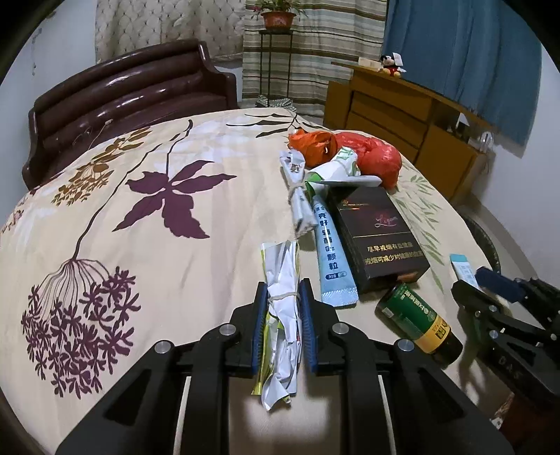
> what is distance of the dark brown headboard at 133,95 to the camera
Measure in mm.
1246 millimeters
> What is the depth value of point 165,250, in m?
0.145 meters
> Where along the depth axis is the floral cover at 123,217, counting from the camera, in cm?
16.5 centimeters
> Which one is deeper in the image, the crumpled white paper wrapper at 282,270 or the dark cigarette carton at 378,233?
The dark cigarette carton
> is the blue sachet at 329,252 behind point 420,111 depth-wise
No
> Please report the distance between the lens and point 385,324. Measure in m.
0.118 meters
